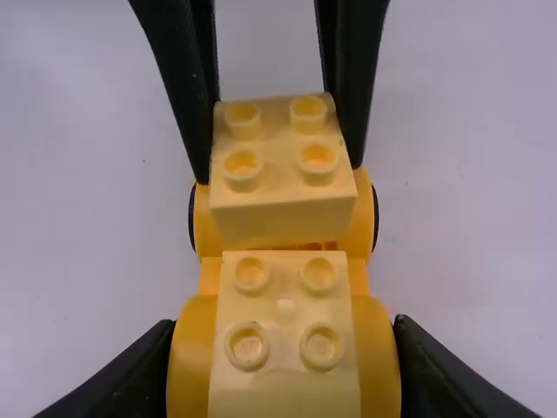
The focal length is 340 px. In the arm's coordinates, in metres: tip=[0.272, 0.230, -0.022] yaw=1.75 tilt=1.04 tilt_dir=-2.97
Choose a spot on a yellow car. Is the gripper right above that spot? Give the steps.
Yellow car: pixel (286, 392)
Spot straight below the gripper: (282, 338)
Offset right in the picture ≈ 0.001 m
Offset up in the picture ≈ -0.015 m
Picture right, in the arm's axes = (cos(yaw), sin(yaw)) = (cos(1.75), sin(1.75)) = (-0.178, 0.984)
Picture up, in the arm's axes = (-sin(yaw), cos(yaw)) = (-0.984, -0.178)
Move = offset right × picture right + offset up × picture up = 0.001 × (-0.178, 0.984) + (-0.015) × (-0.984, -0.178) = (0.015, 0.004) m
Goal = tip + move = (0.272, 0.230) + (0.015, 0.004) = (0.287, 0.234) m
Length of the move = √(0.015² + 0.004²) = 0.016 m
Lined up (within 0.02 m)? 0.016 < 0.02, so yes
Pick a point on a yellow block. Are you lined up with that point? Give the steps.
Yellow block: pixel (283, 210)
Spot straight below the gripper: (282, 338)
Offset right in the picture ≈ 0.001 m
Offset up in the picture ≈ 0.020 m
Picture right, in the arm's axes = (cos(yaw), sin(yaw)) = (cos(1.75), sin(1.75)) = (-0.178, 0.984)
Picture up, in the arm's axes = (-sin(yaw), cos(yaw)) = (-0.984, -0.178)
Move = offset right × picture right + offset up × picture up = 0.001 × (-0.178, 0.984) + 0.020 × (-0.984, -0.178) = (-0.020, -0.003) m
Goal = tip + move = (0.272, 0.230) + (-0.020, -0.003) = (0.252, 0.227) m
Length of the move = √((-0.020)² + (-0.003)²) = 0.02022 m
Lined up (within 0.02 m)? 0.02022 ≥ 0.02, so no
